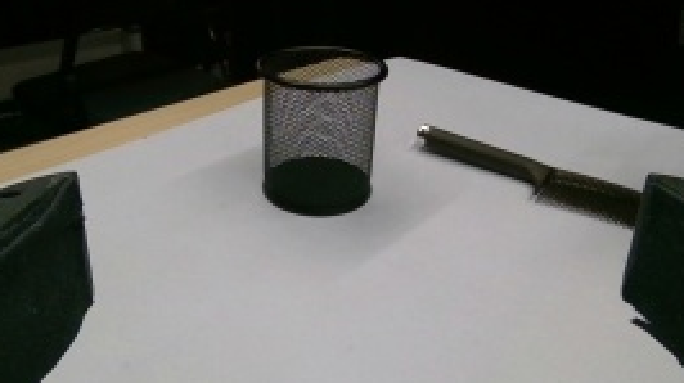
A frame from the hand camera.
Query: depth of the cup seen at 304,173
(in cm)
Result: Approximately 38.3 cm.
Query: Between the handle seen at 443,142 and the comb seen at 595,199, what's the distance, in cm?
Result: Approximately 12.8 cm.
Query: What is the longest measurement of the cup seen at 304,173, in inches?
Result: Approximately 5.0 in.
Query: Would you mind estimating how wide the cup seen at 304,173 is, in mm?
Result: Approximately 74 mm.
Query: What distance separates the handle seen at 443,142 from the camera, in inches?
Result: Approximately 18.9 in.
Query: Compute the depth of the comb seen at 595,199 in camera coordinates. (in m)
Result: Approximately 0.421 m.
